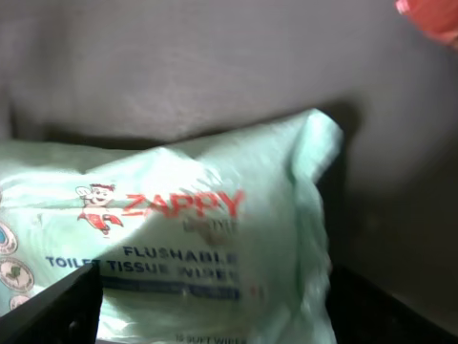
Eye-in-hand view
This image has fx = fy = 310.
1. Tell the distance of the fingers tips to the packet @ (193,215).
The gap is 1.1 in.
